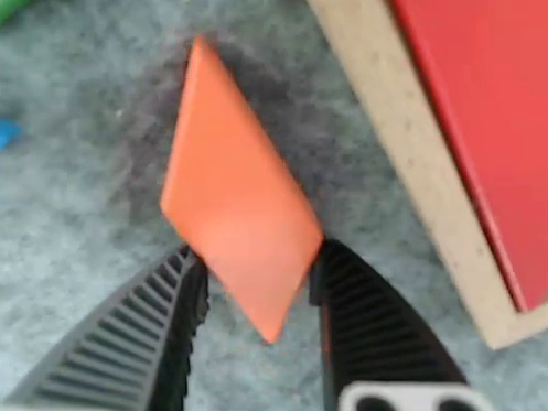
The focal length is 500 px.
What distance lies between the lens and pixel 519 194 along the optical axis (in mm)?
115

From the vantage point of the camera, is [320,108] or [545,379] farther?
[545,379]

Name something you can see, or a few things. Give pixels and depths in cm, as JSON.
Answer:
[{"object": "orange parallelogram", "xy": [237, 202], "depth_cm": 11.3}]

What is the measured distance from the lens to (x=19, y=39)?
3.85 inches

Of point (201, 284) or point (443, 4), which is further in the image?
point (201, 284)

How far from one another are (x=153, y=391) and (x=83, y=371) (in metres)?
0.013

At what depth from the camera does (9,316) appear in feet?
0.462

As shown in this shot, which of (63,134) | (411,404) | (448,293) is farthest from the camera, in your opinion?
(448,293)

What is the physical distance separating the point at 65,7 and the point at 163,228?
5.8cm

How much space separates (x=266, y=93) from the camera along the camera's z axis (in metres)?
0.110

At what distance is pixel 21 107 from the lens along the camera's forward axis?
0.107m

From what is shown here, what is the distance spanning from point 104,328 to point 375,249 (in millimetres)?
76

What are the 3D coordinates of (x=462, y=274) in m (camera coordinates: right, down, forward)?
(0.047, 0.017, 0.130)

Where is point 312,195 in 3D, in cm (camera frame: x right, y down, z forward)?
(1.0, -0.3, 12.7)

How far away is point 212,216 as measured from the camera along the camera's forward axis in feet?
0.376

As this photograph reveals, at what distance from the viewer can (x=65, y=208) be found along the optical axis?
0.400 feet

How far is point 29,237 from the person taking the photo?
0.125 m
